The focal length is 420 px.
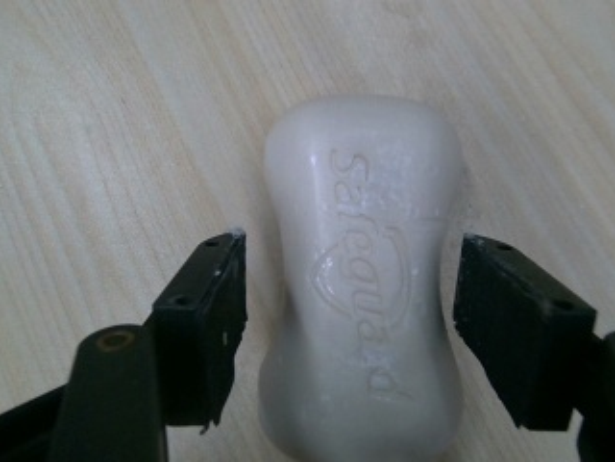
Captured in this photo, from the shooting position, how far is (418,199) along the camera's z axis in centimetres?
9.6

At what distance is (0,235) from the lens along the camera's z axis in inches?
5.02

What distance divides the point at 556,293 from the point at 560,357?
0.010 m

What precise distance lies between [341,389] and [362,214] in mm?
34

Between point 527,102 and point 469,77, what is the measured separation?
0.064ft

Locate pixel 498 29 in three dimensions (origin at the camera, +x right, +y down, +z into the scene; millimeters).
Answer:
(61, -64, 131)

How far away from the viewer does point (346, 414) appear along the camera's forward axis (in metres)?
0.079

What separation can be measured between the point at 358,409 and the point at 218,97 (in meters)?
0.099

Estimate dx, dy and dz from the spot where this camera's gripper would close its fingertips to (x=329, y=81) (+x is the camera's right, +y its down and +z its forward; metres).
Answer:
(-0.003, -0.053, 0.018)

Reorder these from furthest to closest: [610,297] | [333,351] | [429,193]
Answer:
[610,297], [429,193], [333,351]

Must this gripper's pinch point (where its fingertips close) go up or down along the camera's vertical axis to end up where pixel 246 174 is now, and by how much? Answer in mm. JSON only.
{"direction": "up", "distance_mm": 24}

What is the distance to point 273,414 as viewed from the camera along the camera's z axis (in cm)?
8.5

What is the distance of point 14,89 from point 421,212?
5.12 inches

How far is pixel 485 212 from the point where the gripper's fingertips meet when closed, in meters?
0.049

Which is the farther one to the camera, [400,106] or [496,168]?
[496,168]

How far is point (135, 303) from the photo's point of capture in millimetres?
126

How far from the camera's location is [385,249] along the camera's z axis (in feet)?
0.268

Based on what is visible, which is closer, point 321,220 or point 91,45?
point 321,220

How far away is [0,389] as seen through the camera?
0.408 feet

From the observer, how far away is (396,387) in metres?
0.080

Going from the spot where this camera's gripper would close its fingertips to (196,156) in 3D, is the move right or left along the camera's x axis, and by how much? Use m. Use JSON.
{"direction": "left", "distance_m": 0.044}

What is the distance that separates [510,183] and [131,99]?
0.395 ft

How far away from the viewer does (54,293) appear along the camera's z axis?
126 millimetres

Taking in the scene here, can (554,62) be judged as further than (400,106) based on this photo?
Yes

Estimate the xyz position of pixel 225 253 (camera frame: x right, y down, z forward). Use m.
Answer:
(-0.017, 0.005, 0.086)

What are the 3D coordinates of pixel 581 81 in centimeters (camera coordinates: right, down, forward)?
(8.6, -4.7, 13.0)

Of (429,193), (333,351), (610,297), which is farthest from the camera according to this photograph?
(610,297)
